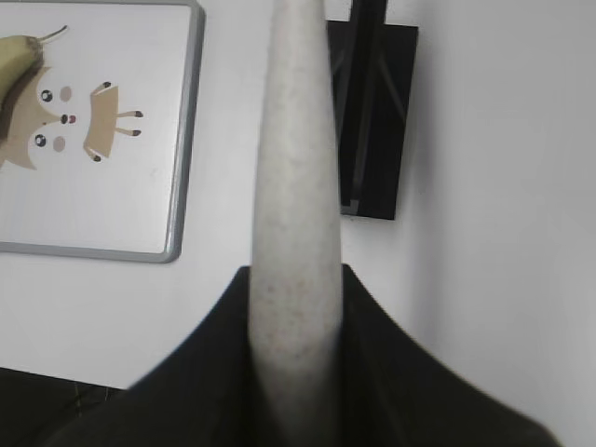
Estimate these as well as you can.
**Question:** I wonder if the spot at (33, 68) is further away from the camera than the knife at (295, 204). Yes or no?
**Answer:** yes

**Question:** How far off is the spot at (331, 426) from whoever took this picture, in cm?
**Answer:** The depth is 8.6 cm.

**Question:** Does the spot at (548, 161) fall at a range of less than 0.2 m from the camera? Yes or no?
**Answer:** no

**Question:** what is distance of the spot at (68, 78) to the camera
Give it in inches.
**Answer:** It's roughly 15.4 in from the lens.

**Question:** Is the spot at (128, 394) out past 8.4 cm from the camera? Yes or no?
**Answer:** no

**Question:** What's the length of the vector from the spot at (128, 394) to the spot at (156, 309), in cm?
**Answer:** Estimated: 32.1 cm.

